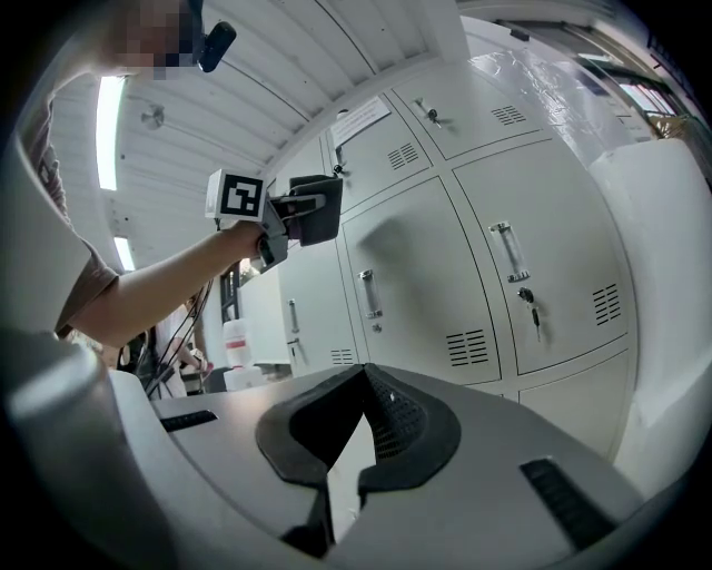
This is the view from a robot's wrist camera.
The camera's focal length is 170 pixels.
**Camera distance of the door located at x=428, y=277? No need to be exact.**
308 mm

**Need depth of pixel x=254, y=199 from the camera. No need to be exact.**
190 mm

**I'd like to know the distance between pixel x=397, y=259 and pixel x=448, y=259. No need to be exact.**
102 mm

